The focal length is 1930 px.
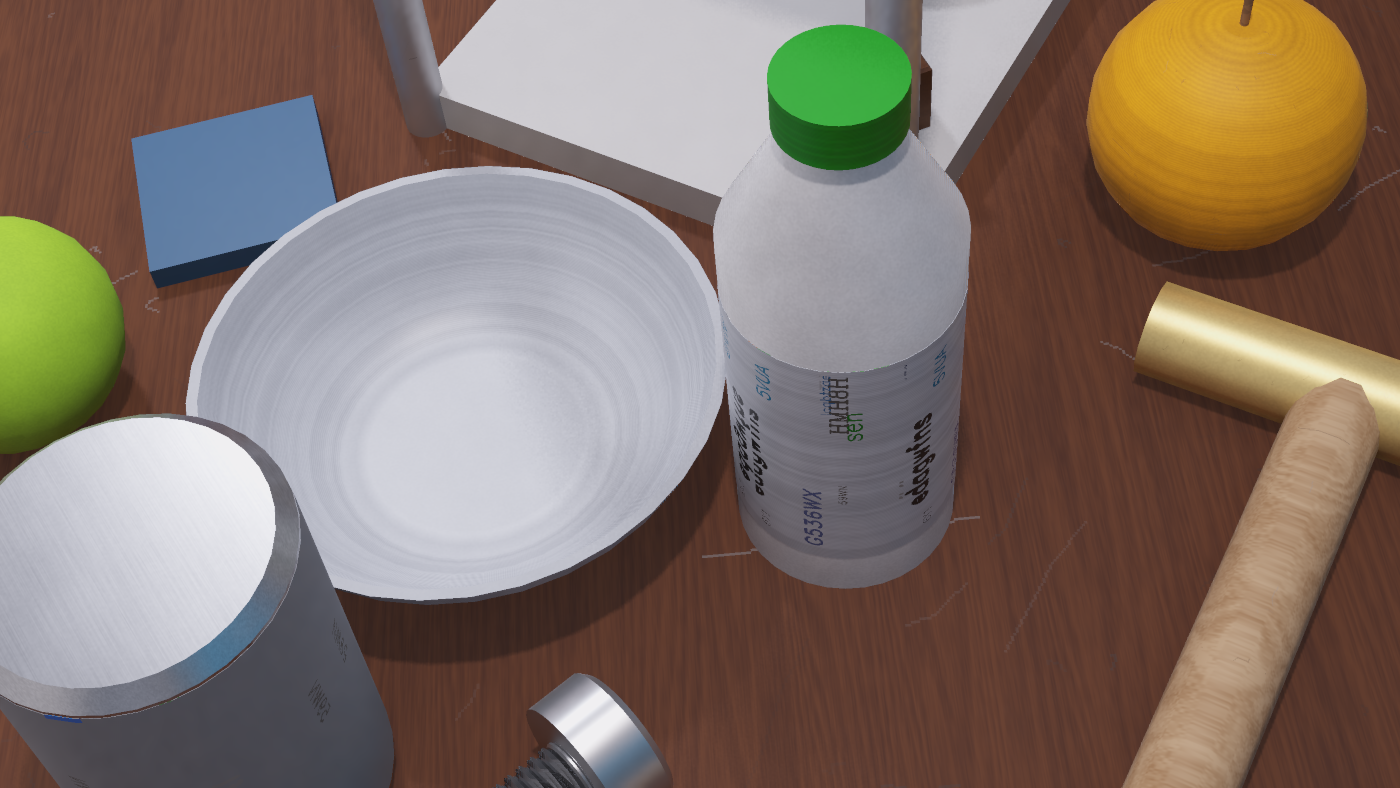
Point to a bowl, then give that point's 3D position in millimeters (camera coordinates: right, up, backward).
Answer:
(469,377), at (-66, 5, -555)

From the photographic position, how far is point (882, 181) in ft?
1.342

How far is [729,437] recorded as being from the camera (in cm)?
54.1

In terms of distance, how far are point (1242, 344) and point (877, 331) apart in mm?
141

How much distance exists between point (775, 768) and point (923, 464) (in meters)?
0.084

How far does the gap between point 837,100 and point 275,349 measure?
21.3 centimetres

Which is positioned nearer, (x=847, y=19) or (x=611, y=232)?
(x=611, y=232)

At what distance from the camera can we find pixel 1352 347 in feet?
1.687

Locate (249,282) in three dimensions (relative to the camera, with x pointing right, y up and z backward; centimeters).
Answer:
(-12.5, 3.1, -53.6)

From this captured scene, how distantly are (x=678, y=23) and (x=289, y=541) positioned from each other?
0.914 ft

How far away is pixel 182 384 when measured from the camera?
566mm

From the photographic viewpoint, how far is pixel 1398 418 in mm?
502

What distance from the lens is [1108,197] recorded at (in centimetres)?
58.5

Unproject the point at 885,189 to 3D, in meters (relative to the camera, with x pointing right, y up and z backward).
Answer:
(0.039, 0.043, -0.410)

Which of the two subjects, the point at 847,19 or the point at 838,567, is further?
the point at 847,19

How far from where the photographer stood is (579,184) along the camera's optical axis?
1.801ft

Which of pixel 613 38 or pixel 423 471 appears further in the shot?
pixel 613 38

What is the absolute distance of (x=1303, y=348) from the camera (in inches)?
20.20
